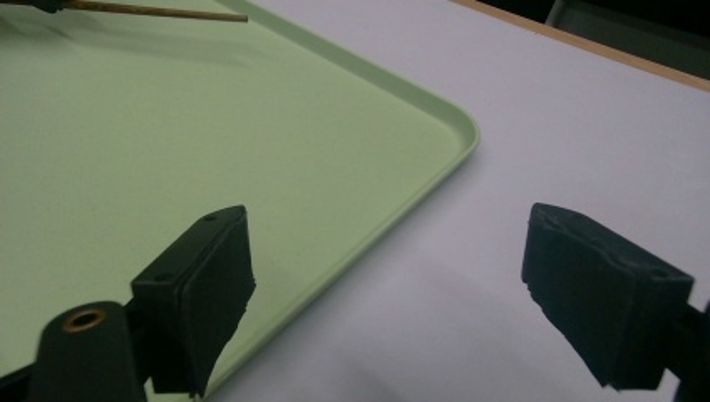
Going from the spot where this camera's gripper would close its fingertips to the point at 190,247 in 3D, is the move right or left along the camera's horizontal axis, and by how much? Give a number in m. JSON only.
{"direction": "left", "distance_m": 0.042}

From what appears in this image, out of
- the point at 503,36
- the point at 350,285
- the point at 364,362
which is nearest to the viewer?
the point at 364,362

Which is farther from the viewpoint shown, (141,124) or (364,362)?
(141,124)

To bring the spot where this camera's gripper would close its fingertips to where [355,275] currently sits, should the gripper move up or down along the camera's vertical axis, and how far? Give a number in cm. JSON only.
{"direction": "down", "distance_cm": 2.8}

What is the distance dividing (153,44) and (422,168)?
0.748ft

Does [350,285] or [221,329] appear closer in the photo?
[221,329]

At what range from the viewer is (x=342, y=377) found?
0.449ft

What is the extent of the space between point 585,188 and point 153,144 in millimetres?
263

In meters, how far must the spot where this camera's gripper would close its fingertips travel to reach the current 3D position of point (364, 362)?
0.064

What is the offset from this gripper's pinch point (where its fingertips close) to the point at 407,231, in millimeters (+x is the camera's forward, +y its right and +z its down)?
(76, 19, 10)

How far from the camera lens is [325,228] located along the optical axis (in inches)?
7.17

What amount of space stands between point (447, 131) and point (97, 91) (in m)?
0.230

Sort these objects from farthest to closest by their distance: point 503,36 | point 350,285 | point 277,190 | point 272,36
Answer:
point 503,36 > point 272,36 > point 277,190 > point 350,285

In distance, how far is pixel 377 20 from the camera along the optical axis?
0.363 metres

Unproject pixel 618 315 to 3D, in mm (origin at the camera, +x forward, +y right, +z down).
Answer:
(67, 49, 21)

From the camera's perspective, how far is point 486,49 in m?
0.351

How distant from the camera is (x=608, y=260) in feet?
0.227

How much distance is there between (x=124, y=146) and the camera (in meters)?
0.202

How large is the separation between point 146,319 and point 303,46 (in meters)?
0.284

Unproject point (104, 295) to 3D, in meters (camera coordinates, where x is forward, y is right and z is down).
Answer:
(0.145, -0.101, 0.038)

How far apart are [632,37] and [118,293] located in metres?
1.933

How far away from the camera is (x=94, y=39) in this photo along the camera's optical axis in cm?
27.3

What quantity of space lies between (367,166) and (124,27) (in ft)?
0.778

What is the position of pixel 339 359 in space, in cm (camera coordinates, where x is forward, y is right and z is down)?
(14.1, -0.6, 6.2)

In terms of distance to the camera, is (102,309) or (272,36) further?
(272,36)

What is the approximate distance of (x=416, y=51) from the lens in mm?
329

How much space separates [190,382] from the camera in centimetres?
6.6
